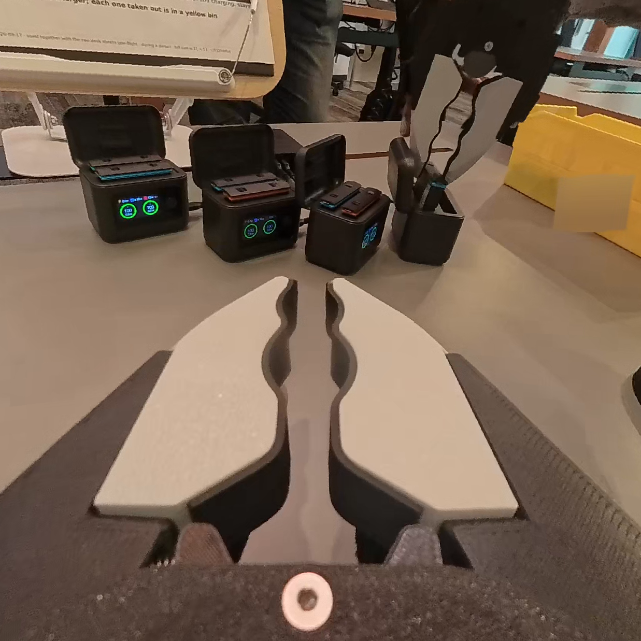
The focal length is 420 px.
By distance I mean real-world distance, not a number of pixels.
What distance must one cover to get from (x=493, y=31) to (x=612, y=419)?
10.64 inches

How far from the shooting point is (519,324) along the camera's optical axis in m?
0.332

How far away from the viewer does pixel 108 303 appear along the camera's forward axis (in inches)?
11.05

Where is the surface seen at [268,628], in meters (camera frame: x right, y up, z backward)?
(-0.006, -0.034, -0.047)

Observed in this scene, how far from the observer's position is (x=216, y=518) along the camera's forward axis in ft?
0.216

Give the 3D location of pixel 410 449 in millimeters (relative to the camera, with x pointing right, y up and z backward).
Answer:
(16, -22, -73)

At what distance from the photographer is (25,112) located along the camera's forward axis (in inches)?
104.33

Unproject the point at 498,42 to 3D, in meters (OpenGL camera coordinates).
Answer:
(0.124, 0.194, -0.290)

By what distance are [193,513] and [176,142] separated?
57.1 centimetres

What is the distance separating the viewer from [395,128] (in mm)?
785

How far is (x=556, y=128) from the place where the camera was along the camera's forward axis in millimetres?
506

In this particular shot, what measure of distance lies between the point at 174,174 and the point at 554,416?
0.330 metres

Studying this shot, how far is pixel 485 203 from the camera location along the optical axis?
52.8 cm

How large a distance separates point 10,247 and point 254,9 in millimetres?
315

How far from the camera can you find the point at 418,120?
1.091ft

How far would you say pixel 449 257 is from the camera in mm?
383
